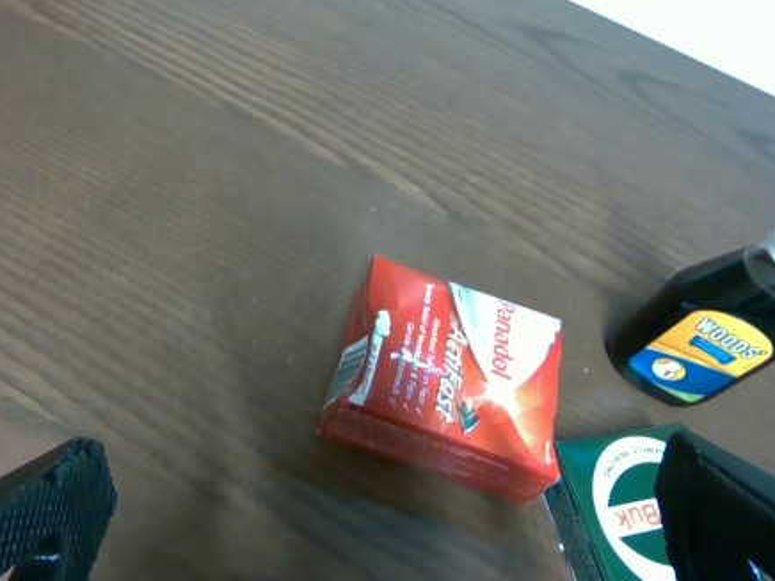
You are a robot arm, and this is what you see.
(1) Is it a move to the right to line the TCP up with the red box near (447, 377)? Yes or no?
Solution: Yes
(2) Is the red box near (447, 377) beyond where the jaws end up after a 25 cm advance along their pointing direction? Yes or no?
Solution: No
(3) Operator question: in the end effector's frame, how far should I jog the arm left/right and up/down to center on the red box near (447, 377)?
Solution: Right by 2.8 cm; down by 5.9 cm
